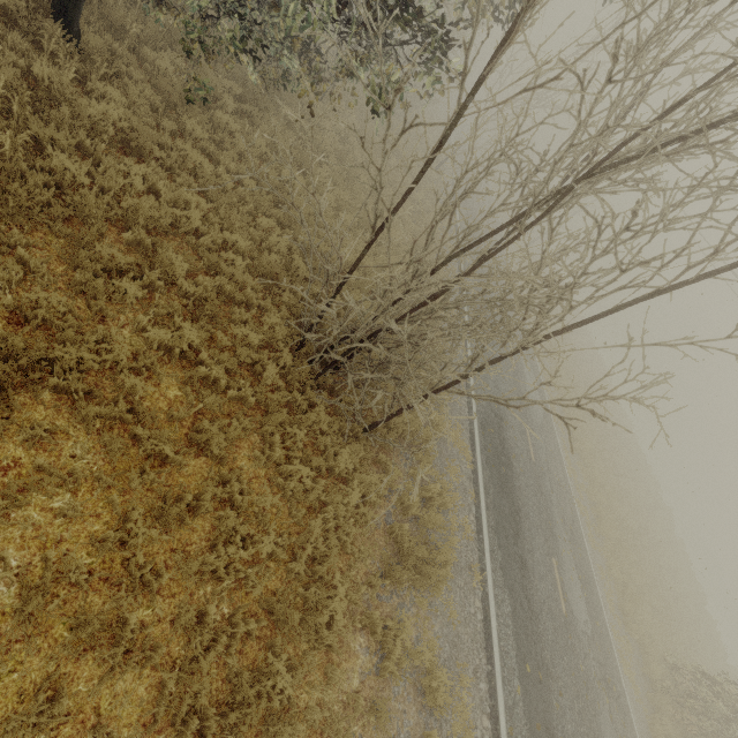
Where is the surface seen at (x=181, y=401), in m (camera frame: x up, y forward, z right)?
(-0.53, 5.96, -3.03)

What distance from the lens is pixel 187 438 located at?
18.9ft

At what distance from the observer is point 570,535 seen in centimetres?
1351

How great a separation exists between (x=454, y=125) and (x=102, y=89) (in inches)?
284

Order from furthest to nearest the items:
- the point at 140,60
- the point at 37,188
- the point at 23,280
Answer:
the point at 140,60 → the point at 37,188 → the point at 23,280

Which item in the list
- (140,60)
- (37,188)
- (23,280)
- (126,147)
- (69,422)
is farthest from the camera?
(140,60)

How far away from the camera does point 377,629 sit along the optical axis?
6.24 m

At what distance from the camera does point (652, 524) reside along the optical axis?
22828 mm

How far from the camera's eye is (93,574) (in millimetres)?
4184

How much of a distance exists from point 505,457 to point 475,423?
1.65 meters

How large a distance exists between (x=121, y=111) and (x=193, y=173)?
5.25 ft

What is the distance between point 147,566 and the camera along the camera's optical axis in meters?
4.51

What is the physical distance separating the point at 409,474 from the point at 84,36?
1139cm

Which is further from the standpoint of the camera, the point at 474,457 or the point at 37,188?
the point at 474,457

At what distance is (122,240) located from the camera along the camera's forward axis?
650 centimetres

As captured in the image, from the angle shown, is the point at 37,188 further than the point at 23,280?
Yes

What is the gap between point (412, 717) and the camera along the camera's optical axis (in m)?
6.16

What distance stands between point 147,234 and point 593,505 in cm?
2050

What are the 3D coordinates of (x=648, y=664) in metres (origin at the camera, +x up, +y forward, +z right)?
(-10.98, 13.70, 10.38)

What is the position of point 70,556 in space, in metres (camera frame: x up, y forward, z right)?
(-2.07, 4.07, -3.29)

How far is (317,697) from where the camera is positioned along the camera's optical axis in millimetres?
5453

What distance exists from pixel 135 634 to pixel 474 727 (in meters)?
6.48
